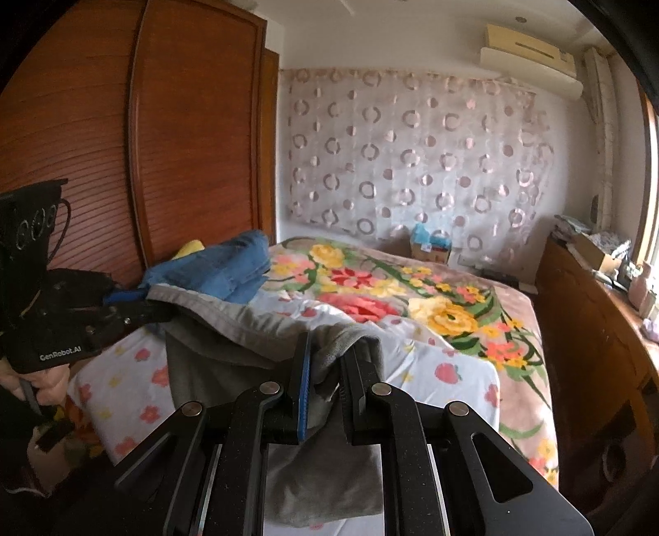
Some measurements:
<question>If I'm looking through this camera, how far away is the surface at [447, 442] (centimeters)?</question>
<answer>That's 5.6cm.</answer>
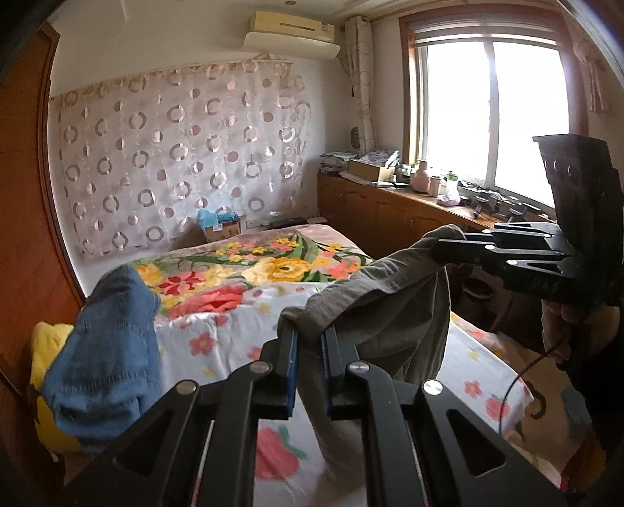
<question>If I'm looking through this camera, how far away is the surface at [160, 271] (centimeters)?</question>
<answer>That's 107.5cm.</answer>
